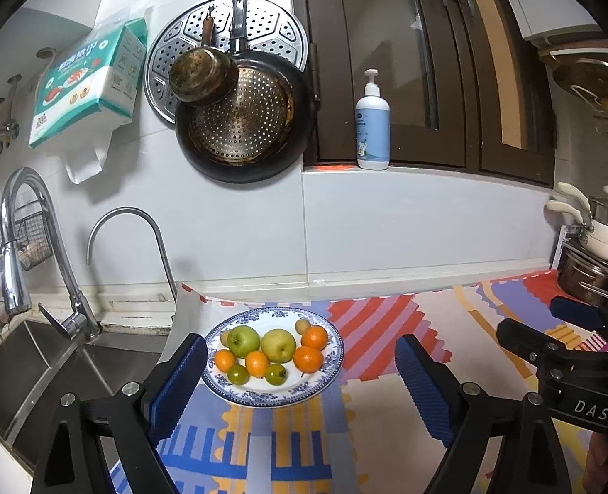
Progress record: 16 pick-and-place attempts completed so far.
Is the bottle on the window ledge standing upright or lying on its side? Standing upright.
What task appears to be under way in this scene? The grippers appear to be positioned to handle the fruit on the plate.
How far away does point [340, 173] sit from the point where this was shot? 0.419 meters
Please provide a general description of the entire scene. The photo shows a kitchen counter covered with a colourful patterned mat, on which a plate of assorted fruit rests beside a metal sink. Pans and a perforated metal disc hang on the pale wall, next to a brown-framed window with a pump bottle on its ledge. Black gripper jaws extend into view from the lower part of the image.
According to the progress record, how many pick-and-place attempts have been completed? 16 attempts.
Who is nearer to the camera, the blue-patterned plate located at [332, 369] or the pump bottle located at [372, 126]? The blue-patterned plate
